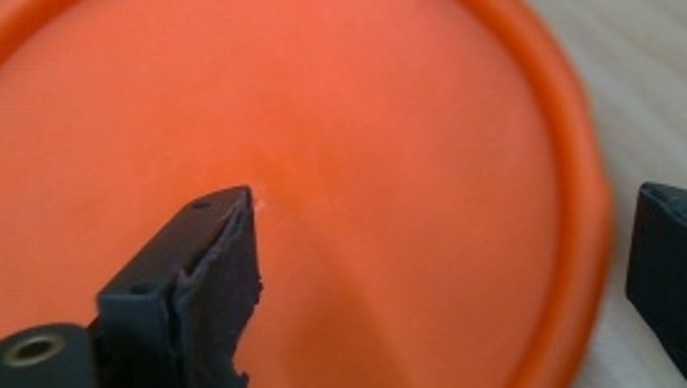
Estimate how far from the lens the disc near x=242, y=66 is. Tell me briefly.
It's roughly 0.132 m from the lens.
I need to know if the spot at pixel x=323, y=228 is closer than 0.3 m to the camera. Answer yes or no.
Yes.
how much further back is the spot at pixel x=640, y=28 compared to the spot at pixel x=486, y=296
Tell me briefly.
That's about 0.043 m.
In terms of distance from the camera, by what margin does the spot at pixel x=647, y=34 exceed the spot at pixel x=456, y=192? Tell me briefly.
That's about 0.030 m.
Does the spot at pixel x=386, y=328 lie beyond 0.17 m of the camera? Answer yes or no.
No.
